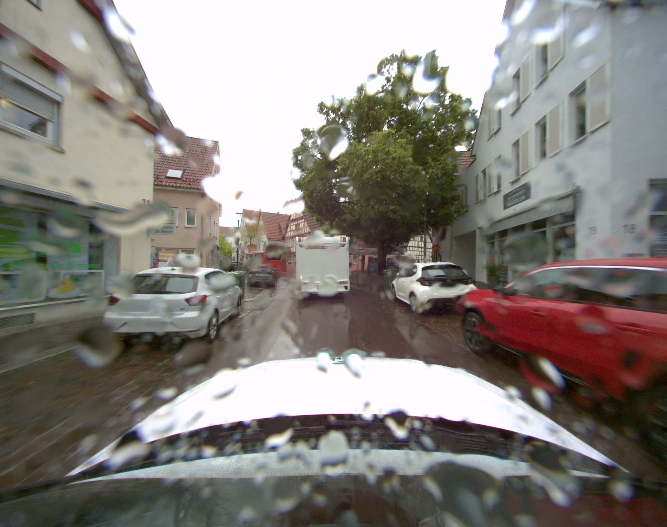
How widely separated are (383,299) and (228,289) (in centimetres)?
598

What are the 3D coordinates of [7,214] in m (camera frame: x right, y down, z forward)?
(-7.07, -1.00, 5.33)

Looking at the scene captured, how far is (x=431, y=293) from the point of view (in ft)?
22.2

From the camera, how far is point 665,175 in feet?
17.9

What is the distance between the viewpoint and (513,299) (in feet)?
10.8

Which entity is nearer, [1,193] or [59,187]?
[1,193]

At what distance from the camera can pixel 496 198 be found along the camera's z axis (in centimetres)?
1087

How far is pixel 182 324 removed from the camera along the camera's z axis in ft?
14.2

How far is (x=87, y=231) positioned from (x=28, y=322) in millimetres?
2625

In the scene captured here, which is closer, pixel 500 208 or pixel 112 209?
pixel 112 209

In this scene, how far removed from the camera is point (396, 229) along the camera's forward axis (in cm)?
1583

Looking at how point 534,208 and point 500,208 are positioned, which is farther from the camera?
point 500,208

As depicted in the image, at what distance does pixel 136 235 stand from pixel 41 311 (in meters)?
3.03

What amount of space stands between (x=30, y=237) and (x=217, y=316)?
15.9 ft

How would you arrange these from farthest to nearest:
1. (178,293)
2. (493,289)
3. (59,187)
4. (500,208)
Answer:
(500,208)
(59,187)
(178,293)
(493,289)

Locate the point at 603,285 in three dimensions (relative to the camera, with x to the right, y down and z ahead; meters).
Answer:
(2.65, 0.23, 2.49)

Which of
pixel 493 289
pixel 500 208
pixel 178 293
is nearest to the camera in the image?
pixel 493 289

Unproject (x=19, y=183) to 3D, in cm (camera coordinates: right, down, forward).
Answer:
(-655, -159, 513)

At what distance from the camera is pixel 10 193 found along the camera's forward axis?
4838 millimetres

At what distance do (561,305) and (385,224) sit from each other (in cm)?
1308

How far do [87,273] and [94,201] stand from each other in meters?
2.00

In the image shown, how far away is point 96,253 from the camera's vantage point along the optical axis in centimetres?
785

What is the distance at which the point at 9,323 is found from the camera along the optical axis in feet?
16.7
